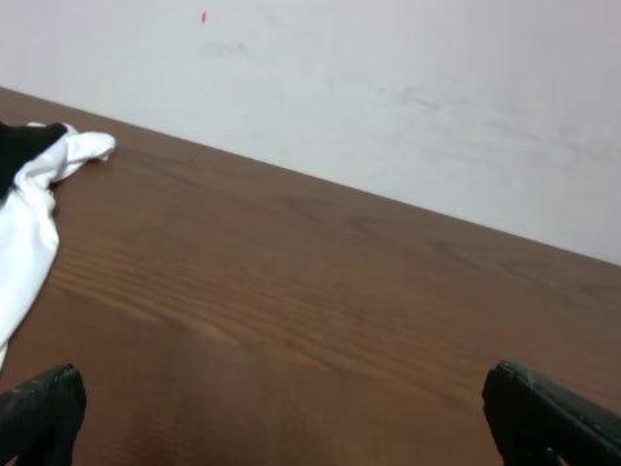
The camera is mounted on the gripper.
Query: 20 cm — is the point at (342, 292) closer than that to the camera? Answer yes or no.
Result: no
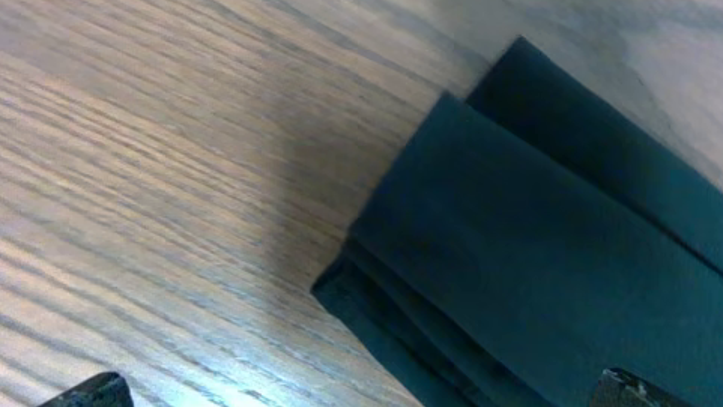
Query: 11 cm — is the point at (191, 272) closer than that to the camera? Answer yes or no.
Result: no
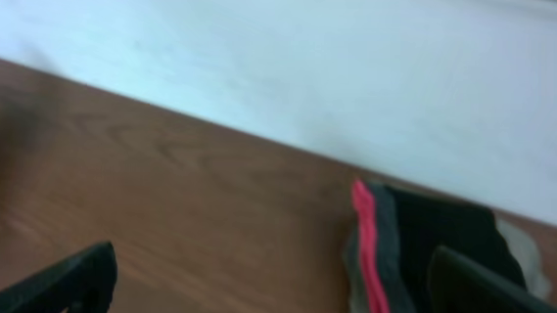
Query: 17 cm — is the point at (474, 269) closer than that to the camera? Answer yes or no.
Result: yes
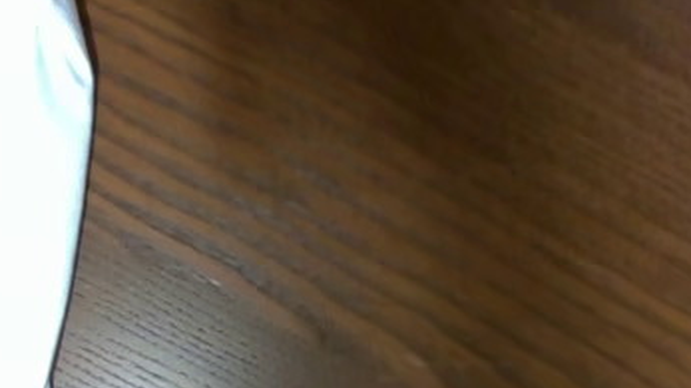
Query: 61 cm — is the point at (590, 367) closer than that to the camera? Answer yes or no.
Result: yes
